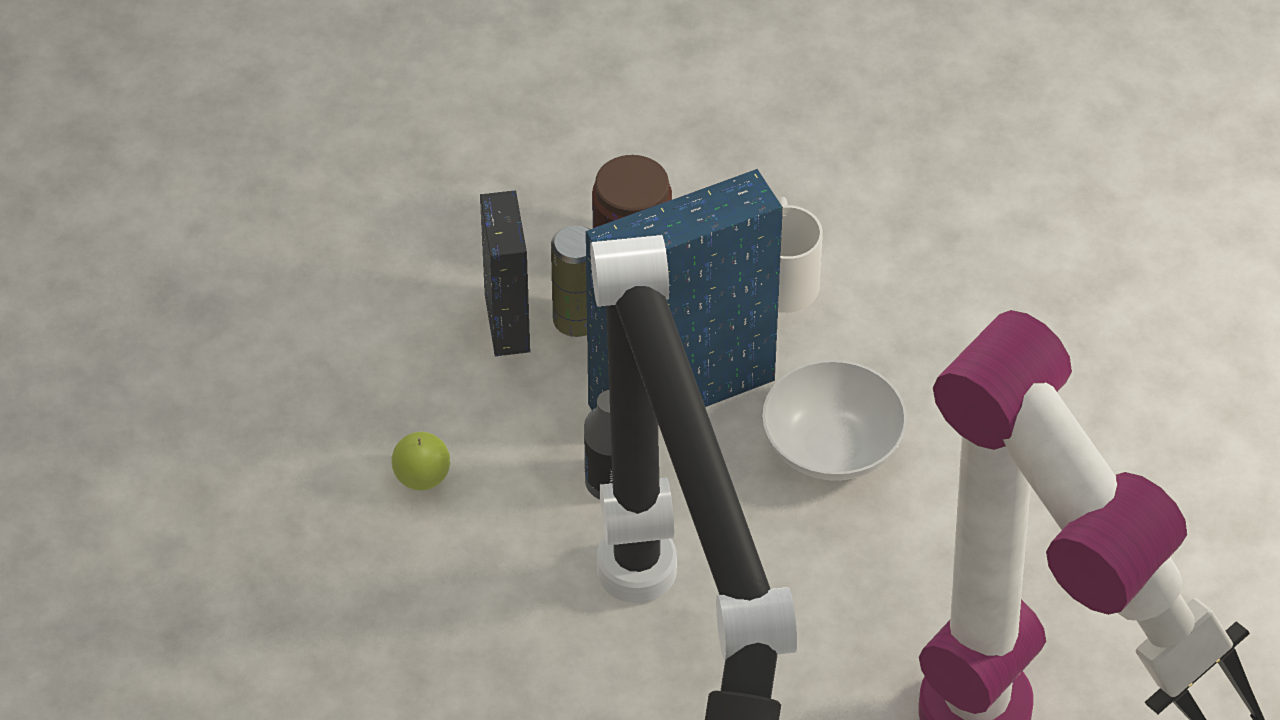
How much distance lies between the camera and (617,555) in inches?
158.50

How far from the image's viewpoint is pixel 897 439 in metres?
4.134

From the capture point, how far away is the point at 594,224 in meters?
4.272

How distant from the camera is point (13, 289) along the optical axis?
4.309 m

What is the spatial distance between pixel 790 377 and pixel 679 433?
0.470m

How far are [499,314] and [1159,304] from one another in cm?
72.9

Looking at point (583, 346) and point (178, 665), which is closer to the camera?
point (178, 665)

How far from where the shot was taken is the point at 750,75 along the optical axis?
177.53 inches

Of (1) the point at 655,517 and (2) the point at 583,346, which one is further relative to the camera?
(2) the point at 583,346

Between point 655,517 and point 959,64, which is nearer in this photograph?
point 655,517

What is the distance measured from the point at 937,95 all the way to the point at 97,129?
96.2cm

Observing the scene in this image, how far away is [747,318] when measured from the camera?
162.23 inches

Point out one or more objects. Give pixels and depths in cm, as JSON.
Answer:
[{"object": "bowl", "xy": [834, 419], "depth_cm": 419.2}, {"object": "box", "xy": [505, 273], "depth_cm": 414.3}]

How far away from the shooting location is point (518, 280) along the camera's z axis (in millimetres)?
4155

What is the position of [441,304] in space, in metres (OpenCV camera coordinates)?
(-0.218, -0.061, 4.296)

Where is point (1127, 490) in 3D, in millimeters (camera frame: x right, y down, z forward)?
(433, 116, 3475)

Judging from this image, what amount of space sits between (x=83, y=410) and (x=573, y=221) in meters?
0.589

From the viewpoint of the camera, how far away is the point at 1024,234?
14.304 feet
